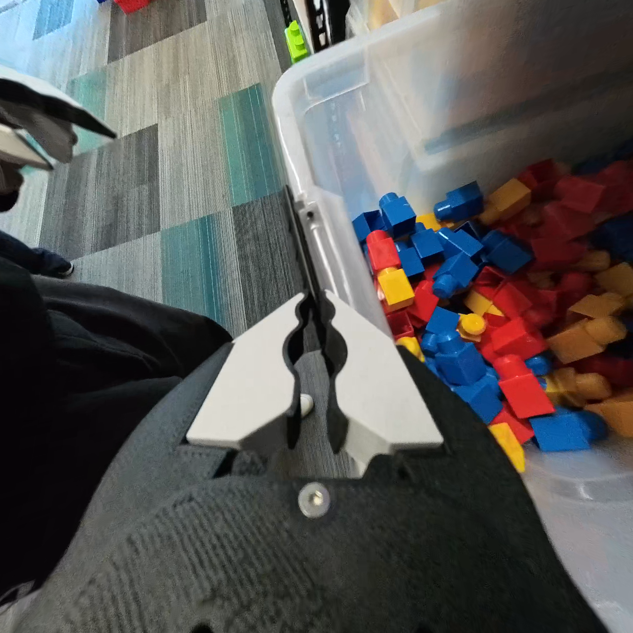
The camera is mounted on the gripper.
> depth of the spot at pixel (146, 174)
In centimetres, please.
174.5
> What's the z-distance of the spot at pixel (421, 209) from the camera? In centimetres, please.
39.1
> What depth does the camera see the spot at pixel (280, 80) at? In centimetres, please.
22.8
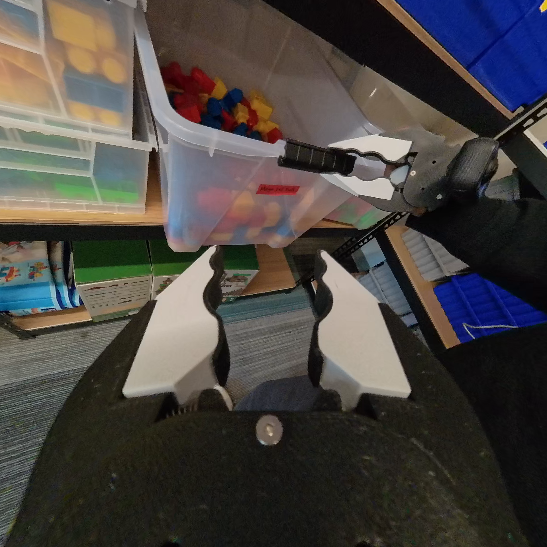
> depth of the spot at pixel (73, 288)
In centimetres, please.
78.9
> What's the z-distance of the spot at pixel (208, 195) from the camera? In centimetres, please.
35.2
> What depth does the camera see the spot at pixel (43, 276) at? In centimetres, please.
72.6
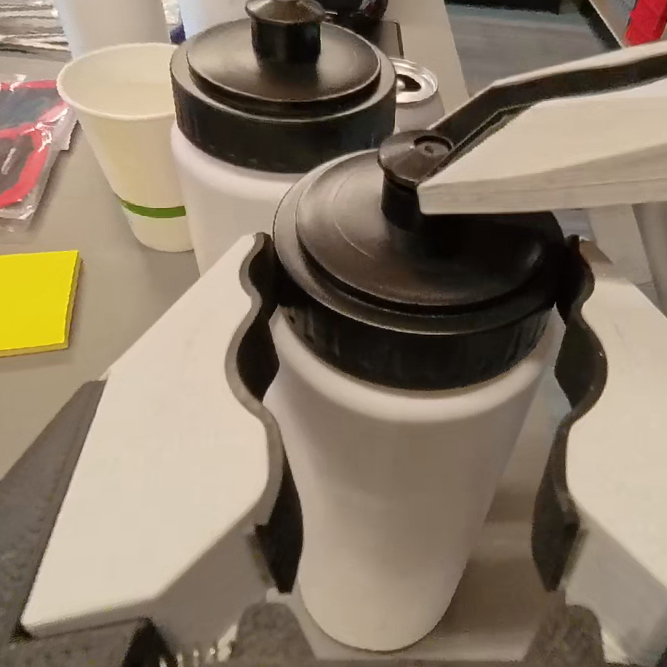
> depth of the spot at pixel (126, 341)
In centimetres, please.
36.9
> What's the z-distance of the spot at pixel (509, 225) from the camera? In centimetres, please.
11.8
> What depth does the camera see the spot at pixel (418, 538) at? In centimetres, please.
17.0
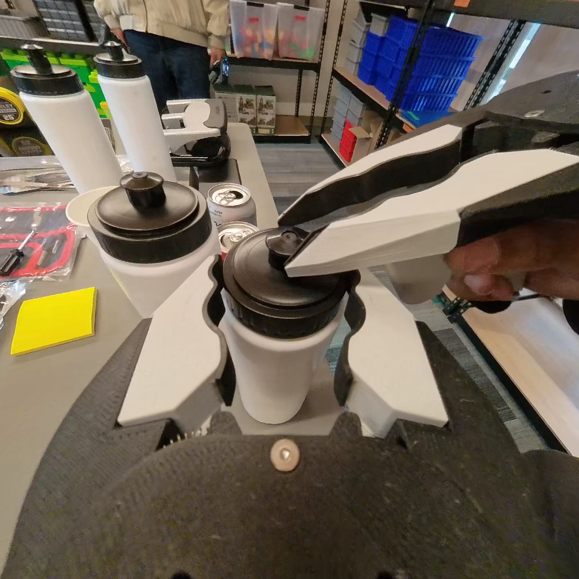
> depth of the spot at pixel (95, 14)
In centimetres, please.
181.1
> What's the z-distance of the spot at pixel (445, 272) from the camera? In centimetres, please.
11.3
> What depth does the camera see the spot at pixel (261, 343) at? In centimetres, please.
12.0
